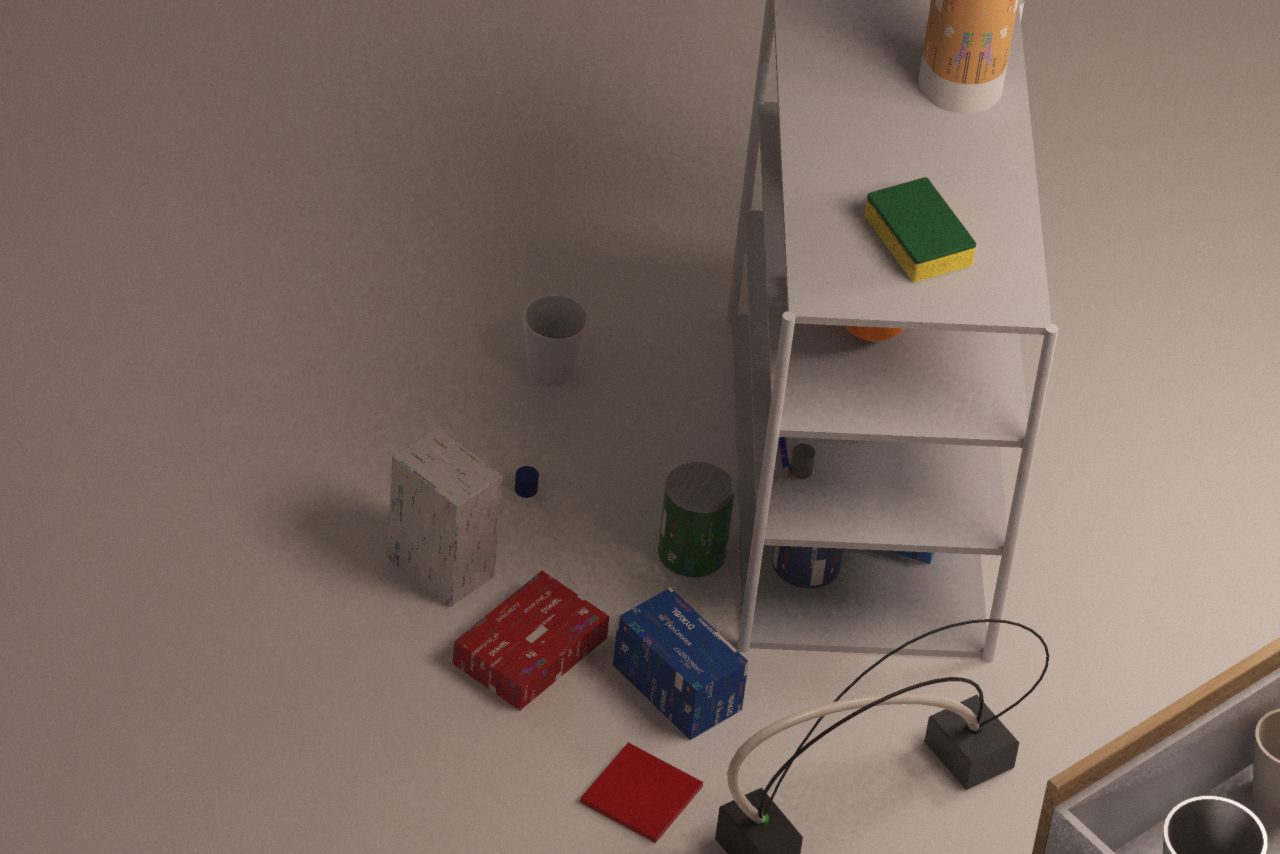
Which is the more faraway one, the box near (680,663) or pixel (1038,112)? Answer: Pixel (1038,112).
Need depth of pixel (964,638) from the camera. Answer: 5.04 meters.
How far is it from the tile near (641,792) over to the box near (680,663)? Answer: 0.14 meters.
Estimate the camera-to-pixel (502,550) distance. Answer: 5.10 meters.
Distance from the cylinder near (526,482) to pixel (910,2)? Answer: 0.66 meters.
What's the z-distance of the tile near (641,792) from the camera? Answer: 4.86 meters.
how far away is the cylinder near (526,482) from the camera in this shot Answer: 5.14 meters.
